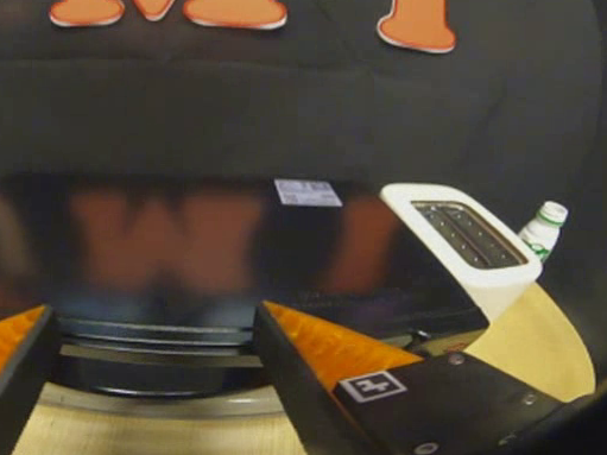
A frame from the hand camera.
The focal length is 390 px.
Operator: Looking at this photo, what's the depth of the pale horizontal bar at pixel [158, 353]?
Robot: 15.9 cm
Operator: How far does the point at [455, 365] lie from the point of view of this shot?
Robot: 10.3 cm
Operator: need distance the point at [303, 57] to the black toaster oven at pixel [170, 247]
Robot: 44.2 cm
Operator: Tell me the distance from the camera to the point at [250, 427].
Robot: 29.8 cm
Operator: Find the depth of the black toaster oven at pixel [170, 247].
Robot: 23.2 cm
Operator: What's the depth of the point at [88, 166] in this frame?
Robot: 57.7 cm
